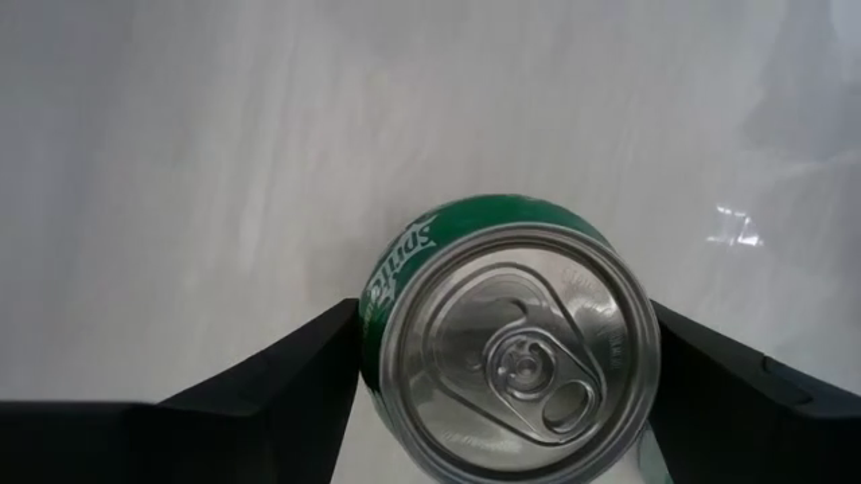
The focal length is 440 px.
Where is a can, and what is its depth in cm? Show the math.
Location: (513, 338)
Edges: (362, 339), (658, 339)
Apparent span = 658 − 362 = 296 px
Real span ≈ 5.9 cm
Distance from the camera = focal length × real span / apparent span = 440 × 5.9 / 296 = 8.8 cm
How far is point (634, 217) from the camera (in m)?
0.23
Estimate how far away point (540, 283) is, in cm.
8.8
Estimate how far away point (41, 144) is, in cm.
20.1
